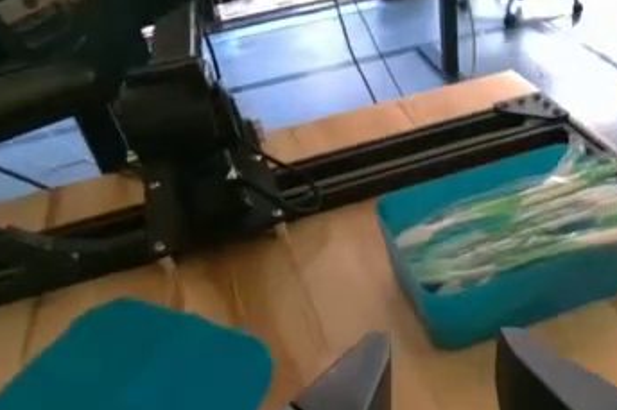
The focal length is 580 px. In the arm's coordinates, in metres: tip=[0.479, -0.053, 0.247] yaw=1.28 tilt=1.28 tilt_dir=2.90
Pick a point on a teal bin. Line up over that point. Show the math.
Teal bin: at (533, 301)
Spot straight below the gripper: below the picture
Gap right in the picture ≈ 0.058 m
Gap up in the picture ≈ 0.233 m
Picture right, in the arm's axes = (cos(yaw), sin(yaw)) = (cos(1.28), sin(1.28)) = (0.287, 0.958)
Picture up, in the arm's axes = (-sin(yaw), cos(yaw)) = (-0.958, 0.287)
Move = gap right × picture right + gap up × picture up = 0.058 × (0.287, 0.958) + 0.233 × (-0.958, 0.287) = (-0.207, 0.122) m
New position = tip + move = (0.479, -0.053) + (-0.207, 0.122) = (0.272, 0.069) m
Length of the move = √((-0.207)² + 0.122²) = 0.240 m
Lined up before the move (within 0.02 m)? 0.240 ≥ 0.02, so no
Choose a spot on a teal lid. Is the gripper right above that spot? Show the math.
Teal lid: at (106, 384)
Spot straight below the gripper: below the picture
Gap right in the picture ≈ -0.258 m
Gap up in the picture ≈ 0.200 m
Picture right, in the arm's axes = (cos(yaw), sin(yaw)) = (cos(1.28), sin(1.28)) = (0.287, 0.958)
Picture up, in the arm's axes = (-sin(yaw), cos(yaw)) = (-0.958, 0.287)
Move = gap right × picture right + gap up × picture up = -0.258 × (0.287, 0.958) + 0.200 × (-0.958, 0.287) = (-0.266, -0.190) m
New position = tip + move = (0.479, -0.053) + (-0.266, -0.190) = (0.213, -0.243) m
Length of the move = √((-0.266)² + (-0.190)²) = 0.327 m
Lined up (within 0.02 m)? 0.327 ≥ 0.02, so no
